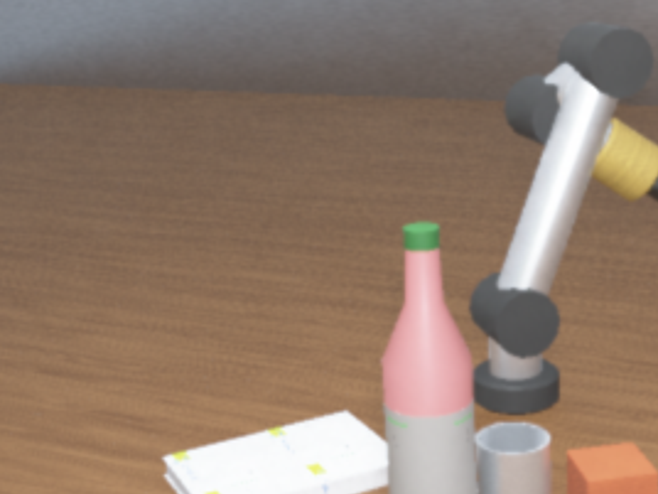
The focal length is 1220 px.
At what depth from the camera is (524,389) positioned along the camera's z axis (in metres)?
1.36

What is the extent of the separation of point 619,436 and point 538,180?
0.948 ft

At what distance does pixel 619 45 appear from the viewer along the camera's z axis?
129.1 cm

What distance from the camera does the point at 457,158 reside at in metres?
2.73

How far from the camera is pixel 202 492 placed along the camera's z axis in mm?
1199

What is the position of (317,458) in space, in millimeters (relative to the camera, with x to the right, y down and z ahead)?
(-10, 212, 1253)

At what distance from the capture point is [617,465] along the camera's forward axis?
43.04 inches

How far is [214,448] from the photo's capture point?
1.29m

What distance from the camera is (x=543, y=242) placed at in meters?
1.34

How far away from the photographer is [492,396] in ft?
4.50

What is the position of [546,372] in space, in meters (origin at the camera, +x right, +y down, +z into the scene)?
(0.248, 0.143, 1.390)

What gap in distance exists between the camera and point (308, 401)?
1.45m

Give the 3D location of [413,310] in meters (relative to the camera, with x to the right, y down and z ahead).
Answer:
(0.070, 0.053, 1.013)
